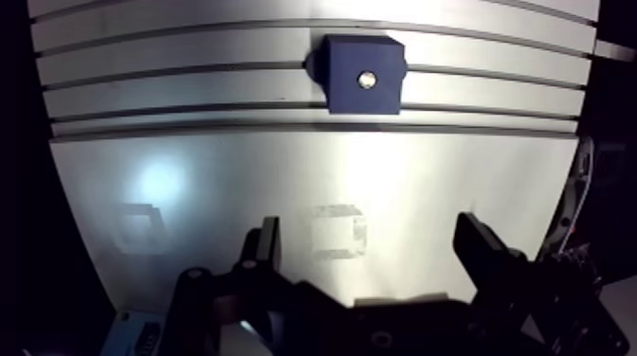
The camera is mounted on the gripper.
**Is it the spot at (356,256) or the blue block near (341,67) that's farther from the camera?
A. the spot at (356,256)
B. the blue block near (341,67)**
A

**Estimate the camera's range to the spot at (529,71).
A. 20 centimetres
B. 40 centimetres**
B

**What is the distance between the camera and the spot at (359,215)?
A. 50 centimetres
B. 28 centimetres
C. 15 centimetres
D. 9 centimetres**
A

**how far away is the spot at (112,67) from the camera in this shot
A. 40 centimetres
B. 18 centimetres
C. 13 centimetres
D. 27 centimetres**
A

